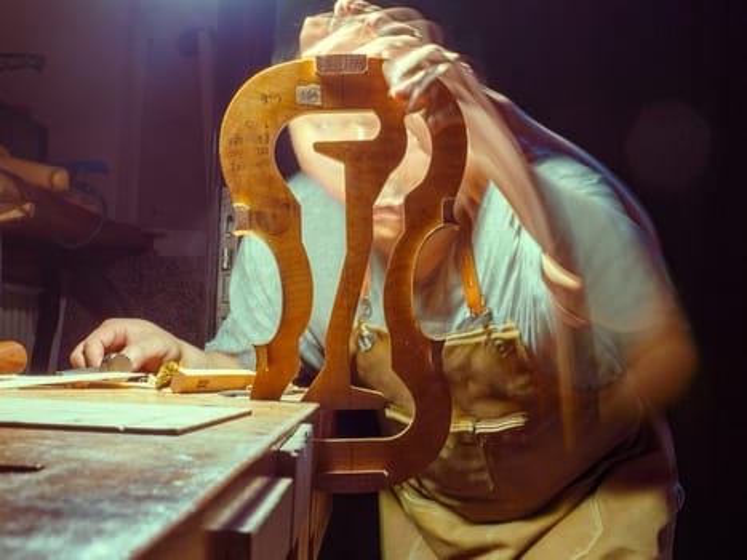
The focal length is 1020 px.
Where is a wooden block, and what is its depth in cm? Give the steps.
Pixel: (211, 380)
Edge pixels: (171, 383), (253, 378)
Size in the image = √((253 - 171)² + (383 - 378)²) = 82 px
True size ≈ 7.4 cm
Distance = focal length · true size / size in the image = 1020 · 7.4 / 82 = 92.0 cm
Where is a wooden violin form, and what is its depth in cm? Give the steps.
Pixel: (293, 263)
Edge pixels: (312, 61), (383, 487)
Size in the image = √((383 - 312)² + (487 - 61)²) = 432 px
True size ≈ 35.2 cm
Distance = focal length · true size / size in the image = 1020 · 35.2 / 432 = 83.1 cm
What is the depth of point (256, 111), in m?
0.83
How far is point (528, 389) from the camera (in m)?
1.22
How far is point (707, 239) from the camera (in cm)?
131.1
